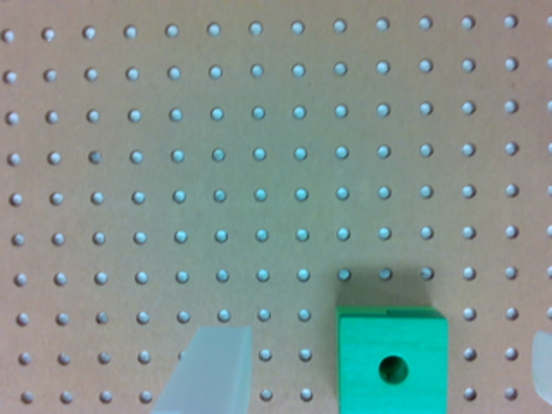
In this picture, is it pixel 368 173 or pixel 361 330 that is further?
pixel 368 173

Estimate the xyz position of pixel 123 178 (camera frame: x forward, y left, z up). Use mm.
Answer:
(327, 95, 17)

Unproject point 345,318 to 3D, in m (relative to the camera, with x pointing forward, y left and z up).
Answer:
(0.297, -0.038, -0.063)

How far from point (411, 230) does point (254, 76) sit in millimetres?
134

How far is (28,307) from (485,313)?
0.282 metres

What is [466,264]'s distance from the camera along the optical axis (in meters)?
0.324

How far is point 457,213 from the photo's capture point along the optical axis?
1.057 feet

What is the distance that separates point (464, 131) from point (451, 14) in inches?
2.74

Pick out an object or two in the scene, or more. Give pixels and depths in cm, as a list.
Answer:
- green block (394, 363): 31.8 cm

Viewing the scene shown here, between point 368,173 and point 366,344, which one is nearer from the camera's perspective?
point 366,344

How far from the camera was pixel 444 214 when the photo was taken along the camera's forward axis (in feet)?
1.058

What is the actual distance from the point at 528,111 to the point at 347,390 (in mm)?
195

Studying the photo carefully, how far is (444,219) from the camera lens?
323 millimetres

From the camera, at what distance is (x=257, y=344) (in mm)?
330

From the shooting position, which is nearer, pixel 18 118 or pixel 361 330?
pixel 361 330

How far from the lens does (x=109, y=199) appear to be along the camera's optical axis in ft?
1.075

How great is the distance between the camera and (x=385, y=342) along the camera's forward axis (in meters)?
0.296

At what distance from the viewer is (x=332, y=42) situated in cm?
31.8
